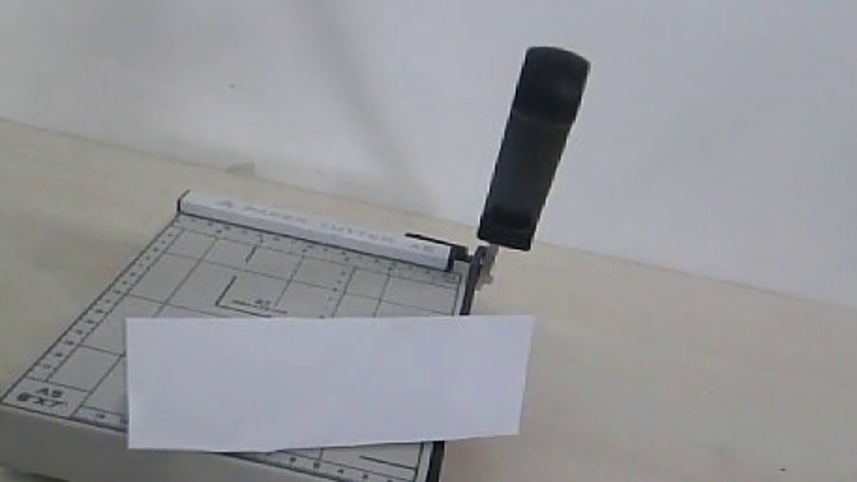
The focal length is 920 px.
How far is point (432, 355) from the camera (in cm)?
45.1
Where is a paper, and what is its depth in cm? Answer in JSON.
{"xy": [224, 387], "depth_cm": 40.3}
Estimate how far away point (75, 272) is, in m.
0.542
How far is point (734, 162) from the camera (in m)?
0.628
